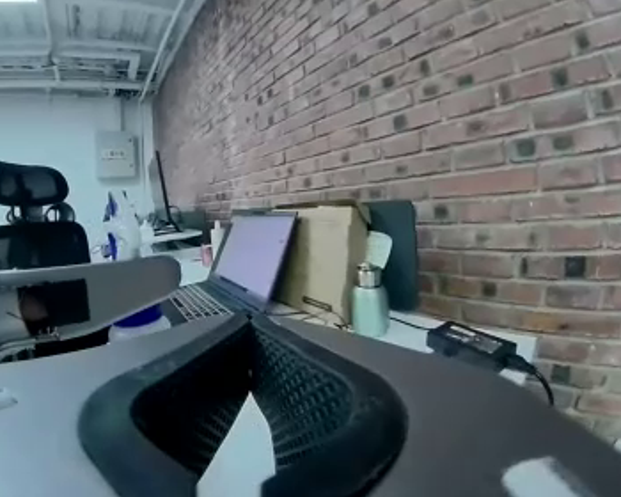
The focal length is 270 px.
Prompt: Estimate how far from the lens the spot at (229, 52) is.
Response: 1118 millimeters

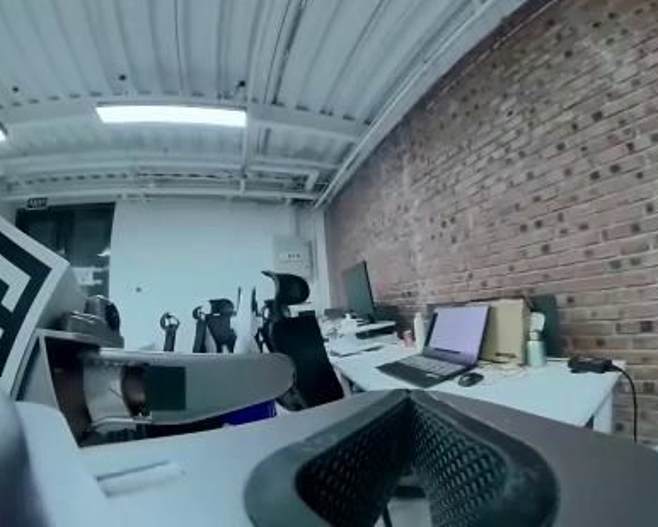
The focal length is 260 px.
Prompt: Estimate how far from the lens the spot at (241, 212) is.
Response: 3695 millimeters

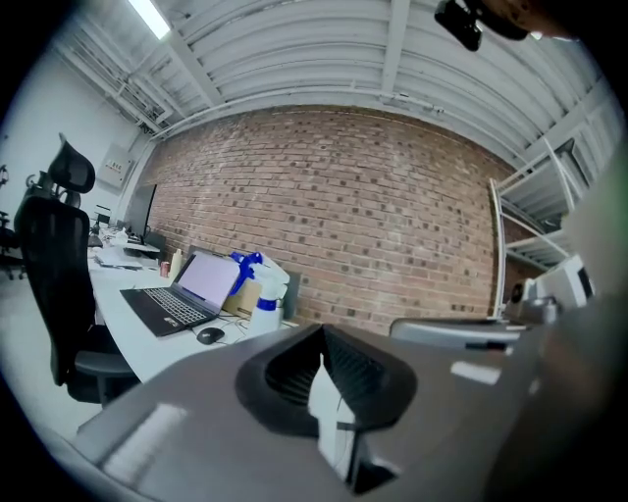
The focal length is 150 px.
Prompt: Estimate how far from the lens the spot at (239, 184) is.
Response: 974 millimeters

